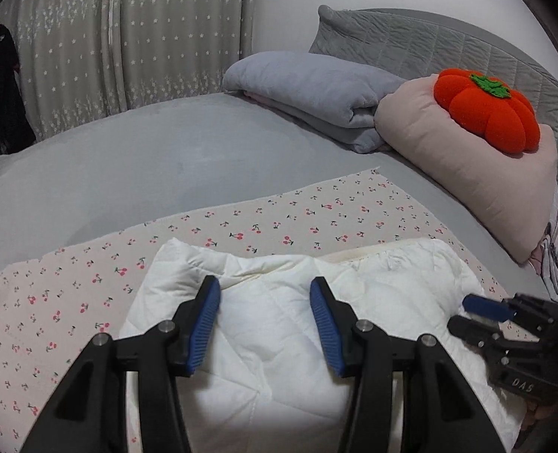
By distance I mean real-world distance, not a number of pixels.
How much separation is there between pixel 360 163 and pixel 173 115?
0.582 m

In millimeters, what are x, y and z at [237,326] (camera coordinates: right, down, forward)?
(-20, 50, 106)

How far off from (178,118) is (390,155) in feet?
2.032

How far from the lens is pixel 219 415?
7.3 cm

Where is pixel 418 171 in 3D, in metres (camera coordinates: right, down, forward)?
(0.354, -0.139, 0.495)

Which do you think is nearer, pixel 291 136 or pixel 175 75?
pixel 291 136

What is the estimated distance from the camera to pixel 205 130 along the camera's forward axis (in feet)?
1.756

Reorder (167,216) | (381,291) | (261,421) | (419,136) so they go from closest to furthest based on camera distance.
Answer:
1. (261,421)
2. (381,291)
3. (167,216)
4. (419,136)

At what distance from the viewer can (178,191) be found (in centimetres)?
33.9

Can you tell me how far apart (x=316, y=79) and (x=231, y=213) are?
1.554ft

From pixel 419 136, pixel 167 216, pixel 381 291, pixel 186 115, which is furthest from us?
pixel 186 115

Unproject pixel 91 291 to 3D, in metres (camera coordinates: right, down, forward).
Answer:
(-0.198, 0.069, 0.178)

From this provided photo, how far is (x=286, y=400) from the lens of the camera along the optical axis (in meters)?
0.079

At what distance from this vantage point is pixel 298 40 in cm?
124.3

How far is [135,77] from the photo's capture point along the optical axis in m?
1.298

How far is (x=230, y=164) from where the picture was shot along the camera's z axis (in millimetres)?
412

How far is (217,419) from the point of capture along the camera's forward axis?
71 mm

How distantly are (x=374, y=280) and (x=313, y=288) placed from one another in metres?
0.056

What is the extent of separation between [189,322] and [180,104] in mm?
896

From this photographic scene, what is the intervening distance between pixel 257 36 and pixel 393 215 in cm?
203.9

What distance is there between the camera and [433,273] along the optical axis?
0.153m

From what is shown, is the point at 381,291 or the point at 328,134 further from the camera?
the point at 328,134

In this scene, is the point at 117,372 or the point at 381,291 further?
the point at 381,291
